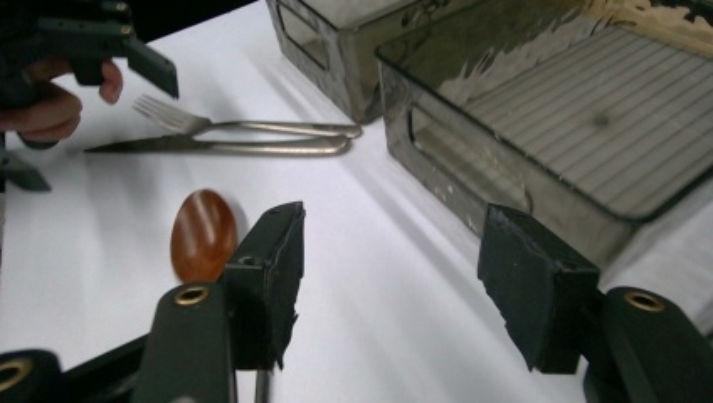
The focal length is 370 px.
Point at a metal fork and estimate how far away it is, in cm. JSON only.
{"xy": [182, 121], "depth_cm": 31.2}
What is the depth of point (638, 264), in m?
0.18
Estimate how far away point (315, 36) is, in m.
0.27
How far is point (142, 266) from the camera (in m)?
0.23
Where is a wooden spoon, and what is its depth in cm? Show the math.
Pixel: (204, 234)
Edge pixels: (172, 235), (237, 235)
Size in the image = 237 - 172 = 65 px
Actual size: about 3.8 cm
Depth = focal length * actual size / size in the image = 370 * 3.8 / 65 = 21.6 cm
